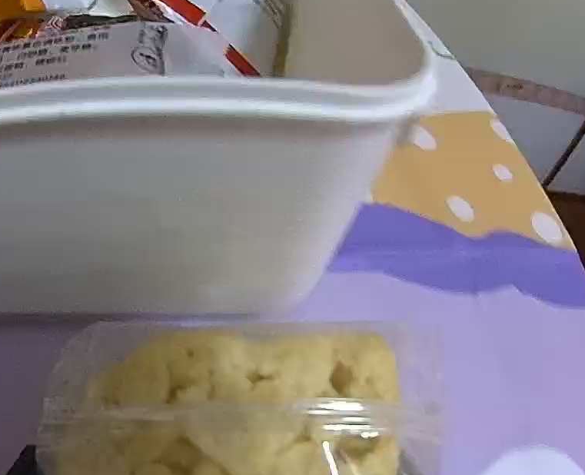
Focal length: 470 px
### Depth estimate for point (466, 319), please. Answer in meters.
I'd estimate 0.156 m.

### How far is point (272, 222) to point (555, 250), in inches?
roughly 6.0 in

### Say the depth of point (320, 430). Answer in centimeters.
The camera is 9.4 cm from point (320, 430).

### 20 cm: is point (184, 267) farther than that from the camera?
no

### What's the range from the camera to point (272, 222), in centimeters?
It's roughly 9.7 cm from the lens.

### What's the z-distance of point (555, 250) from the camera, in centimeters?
18.7 cm or so.

